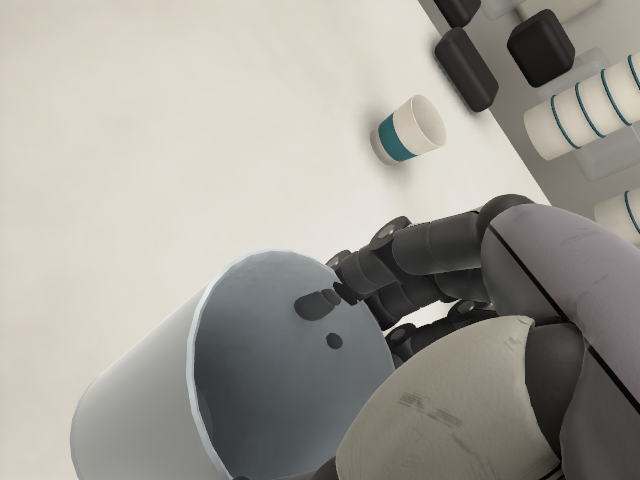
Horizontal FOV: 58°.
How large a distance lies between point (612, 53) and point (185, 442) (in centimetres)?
156.8

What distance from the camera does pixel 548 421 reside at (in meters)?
0.07

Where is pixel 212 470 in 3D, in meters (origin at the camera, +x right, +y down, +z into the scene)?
(-0.022, 0.047, 0.117)

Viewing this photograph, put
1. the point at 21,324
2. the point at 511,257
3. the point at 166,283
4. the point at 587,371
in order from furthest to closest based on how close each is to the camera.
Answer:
the point at 166,283 > the point at 21,324 > the point at 511,257 > the point at 587,371

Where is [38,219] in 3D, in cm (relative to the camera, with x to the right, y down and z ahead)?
(-19.1, -1.4, 39.2)

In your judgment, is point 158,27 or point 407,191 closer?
point 158,27

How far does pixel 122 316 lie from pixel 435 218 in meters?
0.49

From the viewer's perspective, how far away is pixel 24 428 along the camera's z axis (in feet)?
1.12

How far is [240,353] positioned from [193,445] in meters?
0.07

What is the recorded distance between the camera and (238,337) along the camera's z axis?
189mm

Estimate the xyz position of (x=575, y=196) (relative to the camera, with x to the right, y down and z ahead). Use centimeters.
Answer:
(73.2, -12.5, 165.5)

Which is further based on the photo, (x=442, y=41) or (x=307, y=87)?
(x=442, y=41)

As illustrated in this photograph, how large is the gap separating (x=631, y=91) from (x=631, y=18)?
0.41 meters

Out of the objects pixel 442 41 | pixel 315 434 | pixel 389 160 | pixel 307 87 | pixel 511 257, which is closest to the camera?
pixel 511 257

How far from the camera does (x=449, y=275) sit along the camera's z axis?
154 millimetres

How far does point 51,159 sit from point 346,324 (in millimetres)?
326

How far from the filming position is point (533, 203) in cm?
11.4

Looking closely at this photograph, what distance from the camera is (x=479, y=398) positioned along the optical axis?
0.248 feet

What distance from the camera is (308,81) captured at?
0.68 meters

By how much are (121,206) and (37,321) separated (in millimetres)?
111

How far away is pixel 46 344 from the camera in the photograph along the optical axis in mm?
367

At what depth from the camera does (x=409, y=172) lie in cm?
78.0

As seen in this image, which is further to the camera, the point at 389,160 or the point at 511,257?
the point at 389,160
